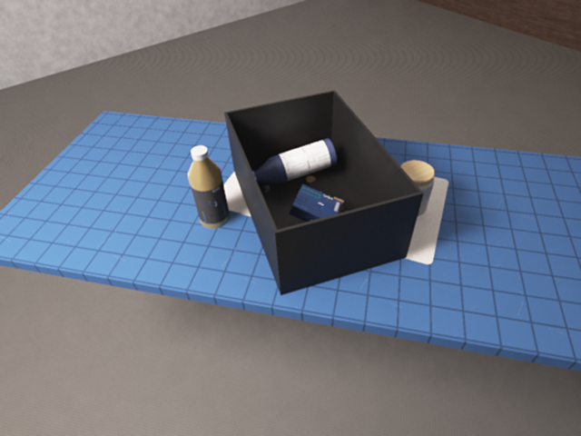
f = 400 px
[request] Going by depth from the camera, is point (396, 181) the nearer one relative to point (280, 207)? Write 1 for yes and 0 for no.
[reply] 1
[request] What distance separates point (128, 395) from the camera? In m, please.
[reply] 1.462 metres
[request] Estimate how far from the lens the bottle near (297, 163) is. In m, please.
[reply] 0.898 metres
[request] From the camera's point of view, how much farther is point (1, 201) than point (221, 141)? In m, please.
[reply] 1.139 metres
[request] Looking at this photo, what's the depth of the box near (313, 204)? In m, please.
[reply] 0.808 metres
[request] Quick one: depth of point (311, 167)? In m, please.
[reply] 0.910 metres
